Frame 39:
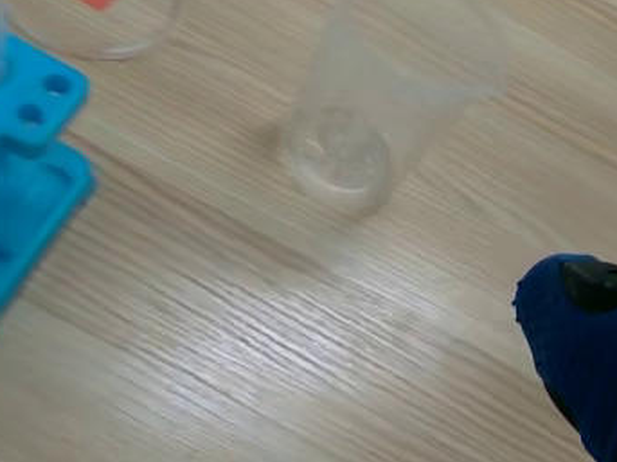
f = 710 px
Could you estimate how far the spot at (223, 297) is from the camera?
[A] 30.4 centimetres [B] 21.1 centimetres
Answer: [A] 30.4 centimetres
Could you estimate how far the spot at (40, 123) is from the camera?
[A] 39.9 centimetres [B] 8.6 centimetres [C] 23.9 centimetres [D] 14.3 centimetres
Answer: [C] 23.9 centimetres
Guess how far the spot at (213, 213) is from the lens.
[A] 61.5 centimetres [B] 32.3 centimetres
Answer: [B] 32.3 centimetres
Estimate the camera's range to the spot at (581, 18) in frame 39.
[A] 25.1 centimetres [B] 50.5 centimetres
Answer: [B] 50.5 centimetres
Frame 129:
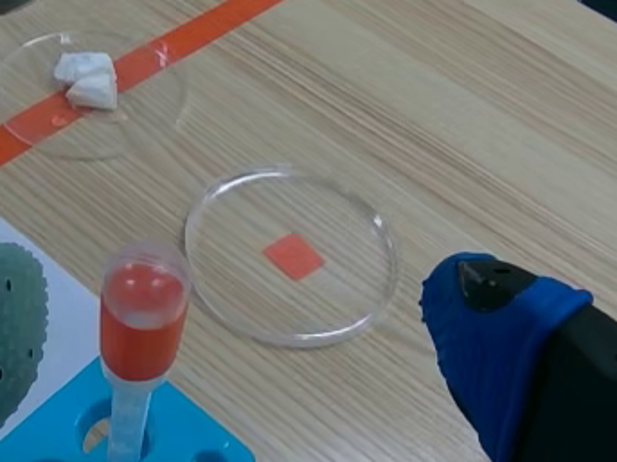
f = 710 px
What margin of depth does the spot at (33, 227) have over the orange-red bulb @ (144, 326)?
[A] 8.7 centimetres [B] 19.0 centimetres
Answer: [B] 19.0 centimetres
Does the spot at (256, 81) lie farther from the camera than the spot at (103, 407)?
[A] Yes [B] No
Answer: [A] Yes
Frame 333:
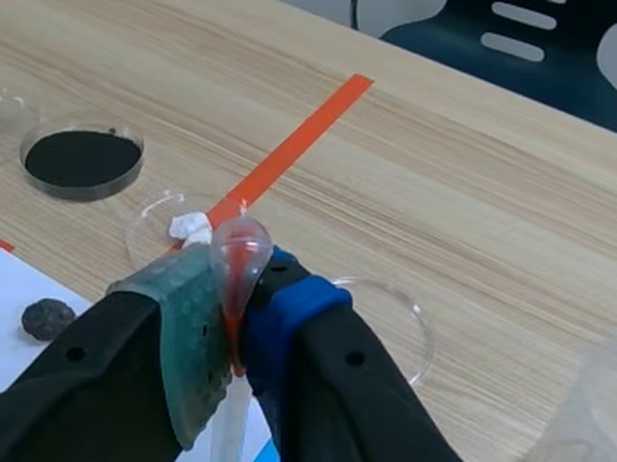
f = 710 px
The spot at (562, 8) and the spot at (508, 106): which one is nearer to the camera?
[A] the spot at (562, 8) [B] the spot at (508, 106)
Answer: [B] the spot at (508, 106)
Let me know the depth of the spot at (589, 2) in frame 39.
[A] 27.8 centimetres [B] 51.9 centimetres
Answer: [B] 51.9 centimetres
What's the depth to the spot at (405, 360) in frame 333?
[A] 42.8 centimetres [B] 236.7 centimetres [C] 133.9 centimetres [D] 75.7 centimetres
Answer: [A] 42.8 centimetres
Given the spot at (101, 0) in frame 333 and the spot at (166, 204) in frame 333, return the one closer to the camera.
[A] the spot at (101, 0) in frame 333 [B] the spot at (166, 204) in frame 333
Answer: [B] the spot at (166, 204) in frame 333
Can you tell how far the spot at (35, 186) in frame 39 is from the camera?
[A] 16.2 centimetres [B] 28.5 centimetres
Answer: [B] 28.5 centimetres
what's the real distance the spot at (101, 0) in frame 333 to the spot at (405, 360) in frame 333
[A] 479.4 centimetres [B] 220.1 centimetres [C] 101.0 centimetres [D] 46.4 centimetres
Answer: [D] 46.4 centimetres
